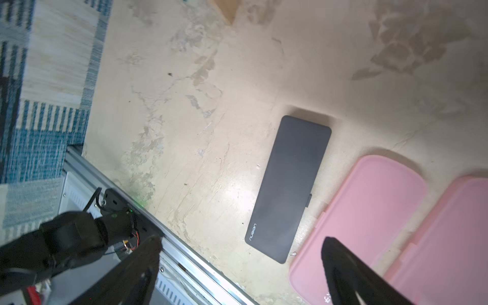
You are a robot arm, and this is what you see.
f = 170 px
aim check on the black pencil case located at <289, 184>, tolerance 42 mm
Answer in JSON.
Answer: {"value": false}
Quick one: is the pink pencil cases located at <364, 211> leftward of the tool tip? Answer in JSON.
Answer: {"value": false}
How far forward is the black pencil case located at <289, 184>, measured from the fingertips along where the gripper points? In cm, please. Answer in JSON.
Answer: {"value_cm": 14.2}
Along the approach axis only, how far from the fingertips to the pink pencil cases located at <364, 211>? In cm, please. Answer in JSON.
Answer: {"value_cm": 11.3}
